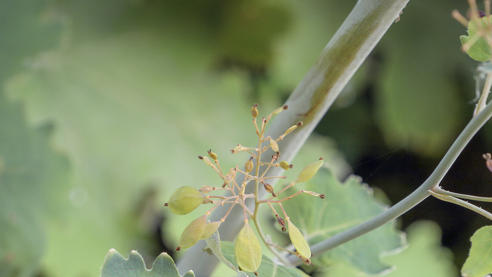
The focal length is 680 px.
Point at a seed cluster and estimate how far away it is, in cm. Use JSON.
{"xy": [242, 193], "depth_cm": 13.2}
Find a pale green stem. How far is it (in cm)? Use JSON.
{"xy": [467, 206], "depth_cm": 12.6}
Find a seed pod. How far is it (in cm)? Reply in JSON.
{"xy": [248, 249], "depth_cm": 12.3}
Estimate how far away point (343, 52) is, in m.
0.14
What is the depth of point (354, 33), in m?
0.14
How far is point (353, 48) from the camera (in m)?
0.14
